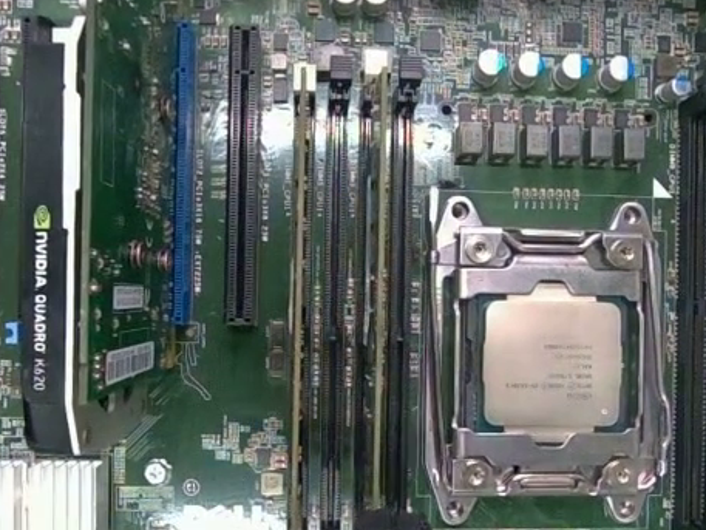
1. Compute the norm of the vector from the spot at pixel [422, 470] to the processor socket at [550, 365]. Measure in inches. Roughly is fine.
About 2 inches.
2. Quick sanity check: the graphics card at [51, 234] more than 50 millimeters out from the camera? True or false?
True.
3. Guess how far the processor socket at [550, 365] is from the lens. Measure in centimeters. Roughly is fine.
About 19 centimeters.
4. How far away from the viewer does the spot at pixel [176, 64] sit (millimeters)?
About 183 millimeters.
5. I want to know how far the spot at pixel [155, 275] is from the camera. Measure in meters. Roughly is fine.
About 0.16 meters.
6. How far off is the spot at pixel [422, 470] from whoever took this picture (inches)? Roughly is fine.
About 7 inches.
